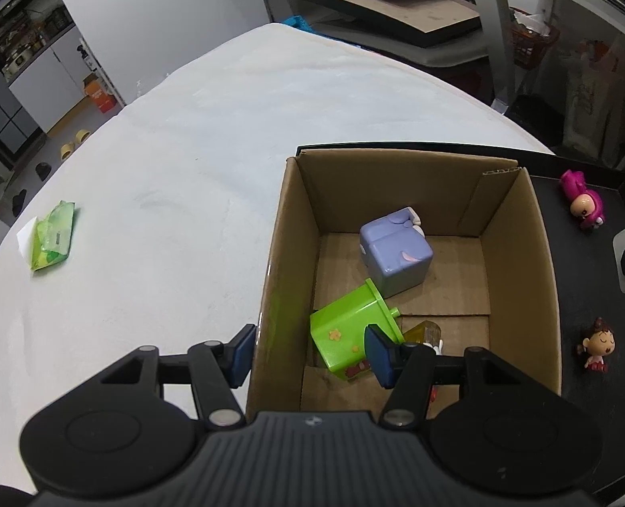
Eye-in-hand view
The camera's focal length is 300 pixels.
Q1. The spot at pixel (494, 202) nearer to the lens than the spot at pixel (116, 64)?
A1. Yes.

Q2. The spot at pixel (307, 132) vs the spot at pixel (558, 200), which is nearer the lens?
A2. spot at pixel (558, 200)

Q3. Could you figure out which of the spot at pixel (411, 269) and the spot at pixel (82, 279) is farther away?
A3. spot at pixel (82, 279)

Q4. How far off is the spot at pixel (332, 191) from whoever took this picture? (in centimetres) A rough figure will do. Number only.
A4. 19

